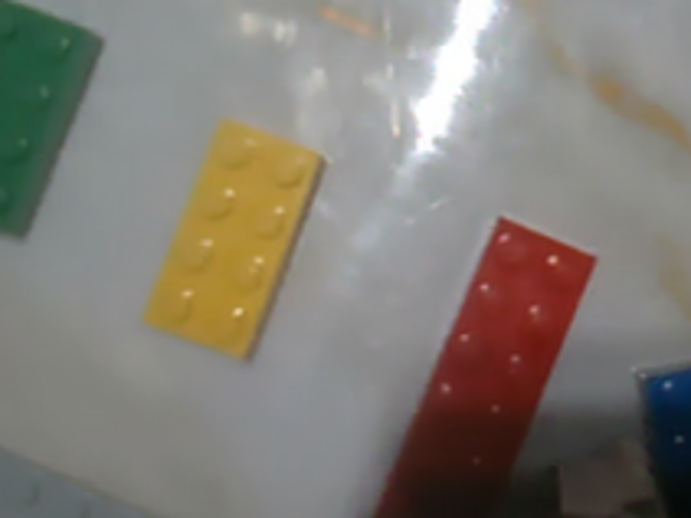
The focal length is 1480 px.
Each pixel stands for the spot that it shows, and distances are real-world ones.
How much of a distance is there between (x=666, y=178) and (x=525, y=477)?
5.0 centimetres

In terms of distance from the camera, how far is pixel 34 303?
0.229m

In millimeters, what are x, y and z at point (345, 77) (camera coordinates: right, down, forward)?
(0, -28, 226)

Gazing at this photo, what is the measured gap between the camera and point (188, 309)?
0.720ft

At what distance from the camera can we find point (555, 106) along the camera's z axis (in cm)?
22.5

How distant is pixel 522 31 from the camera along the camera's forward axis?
0.225 metres

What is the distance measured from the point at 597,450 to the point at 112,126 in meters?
0.087

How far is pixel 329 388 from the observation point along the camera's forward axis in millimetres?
227

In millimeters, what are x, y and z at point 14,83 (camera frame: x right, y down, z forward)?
(-48, -26, 221)

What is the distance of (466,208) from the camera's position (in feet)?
0.740

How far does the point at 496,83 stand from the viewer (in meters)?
0.225

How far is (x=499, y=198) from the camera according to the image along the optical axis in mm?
225

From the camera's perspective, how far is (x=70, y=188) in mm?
229

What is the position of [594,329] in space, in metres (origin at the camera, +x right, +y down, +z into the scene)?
(0.038, 0.011, 0.224)

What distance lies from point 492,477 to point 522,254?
0.111 ft

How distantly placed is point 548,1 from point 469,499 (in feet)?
0.251

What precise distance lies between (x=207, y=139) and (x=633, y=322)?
0.232ft
